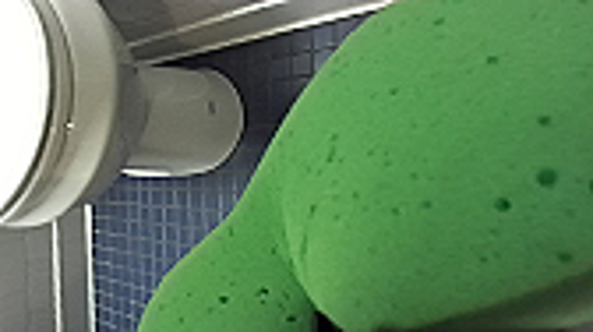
(1) Give the depth of the blue tiled floor near (x=160, y=238) relative to the camera.
Solution: approx. 86.8 cm
(2) Estimate the camera's range to pixel (x=167, y=44).
Solution: approx. 76.9 cm
(3) Need depth of the white pipe-like stub near (x=185, y=118) from the camera.
Solution: approx. 60.1 cm
(4) Distance between pixel (x=167, y=44) and the blue tiled floor near (x=160, y=238) please
Solution: approx. 52.1 cm
